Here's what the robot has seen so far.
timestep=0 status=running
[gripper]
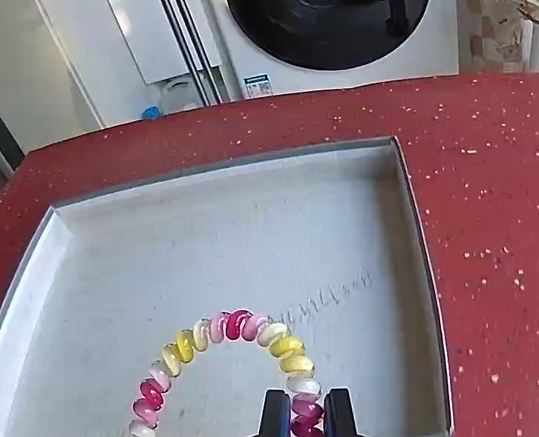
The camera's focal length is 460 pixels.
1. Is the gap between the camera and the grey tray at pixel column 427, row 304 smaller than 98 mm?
no
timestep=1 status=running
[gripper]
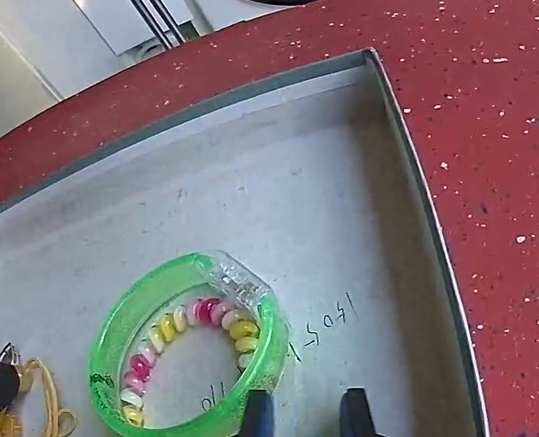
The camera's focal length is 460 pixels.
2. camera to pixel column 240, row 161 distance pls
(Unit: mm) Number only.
215
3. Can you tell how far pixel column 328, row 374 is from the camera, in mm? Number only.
137
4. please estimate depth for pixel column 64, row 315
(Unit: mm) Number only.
207
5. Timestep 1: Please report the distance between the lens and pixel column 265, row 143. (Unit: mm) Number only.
213
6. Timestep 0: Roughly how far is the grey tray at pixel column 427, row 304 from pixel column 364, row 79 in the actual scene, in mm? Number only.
1066
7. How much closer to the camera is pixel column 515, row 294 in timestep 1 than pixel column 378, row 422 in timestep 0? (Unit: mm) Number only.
73
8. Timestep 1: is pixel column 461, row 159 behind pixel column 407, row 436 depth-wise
yes
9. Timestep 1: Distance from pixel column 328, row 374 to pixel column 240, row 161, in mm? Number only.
114
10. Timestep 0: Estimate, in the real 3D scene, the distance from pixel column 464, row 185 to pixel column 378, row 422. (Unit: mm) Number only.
186
